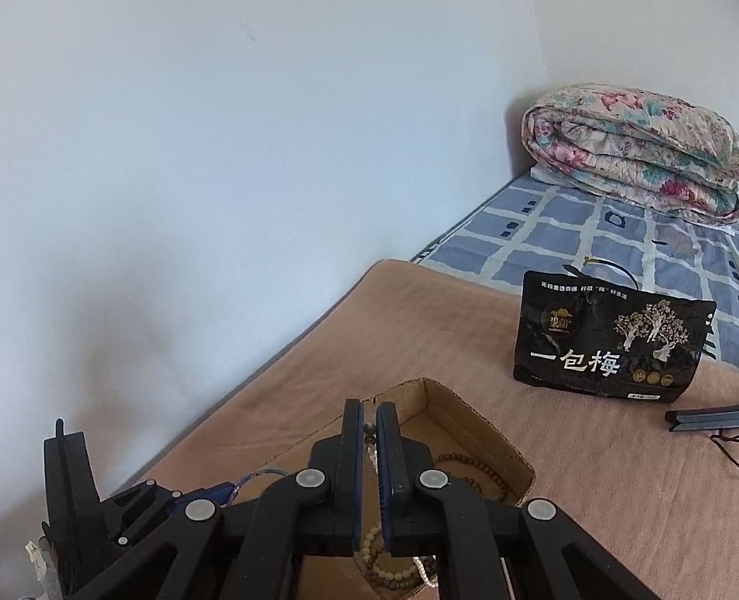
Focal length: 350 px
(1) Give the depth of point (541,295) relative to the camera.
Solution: 34.0 centimeters
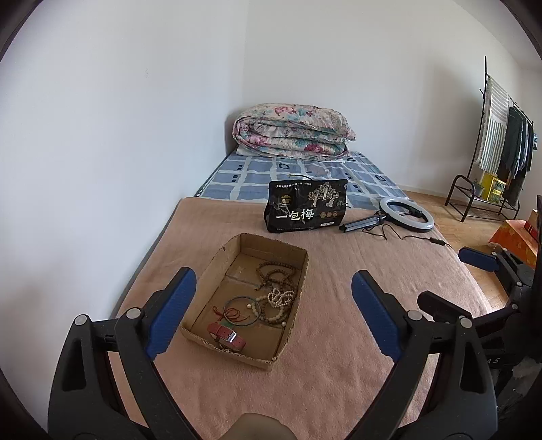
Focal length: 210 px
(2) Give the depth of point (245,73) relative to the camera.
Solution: 136.8 centimeters
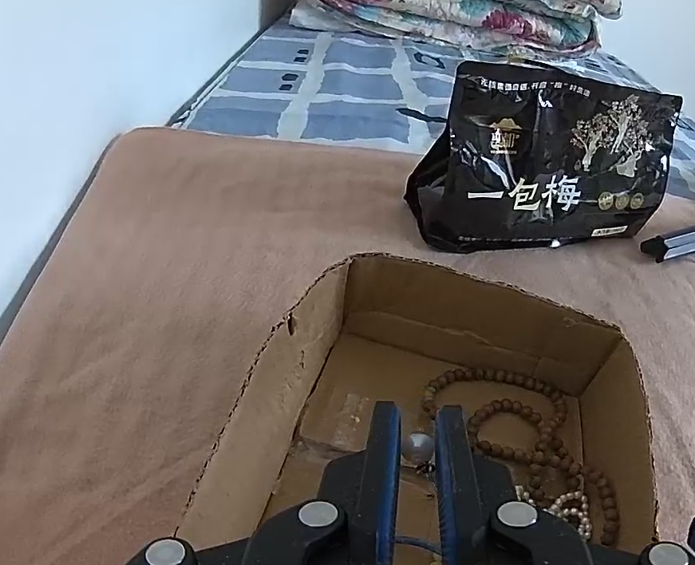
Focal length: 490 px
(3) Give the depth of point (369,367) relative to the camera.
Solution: 27.9 centimeters
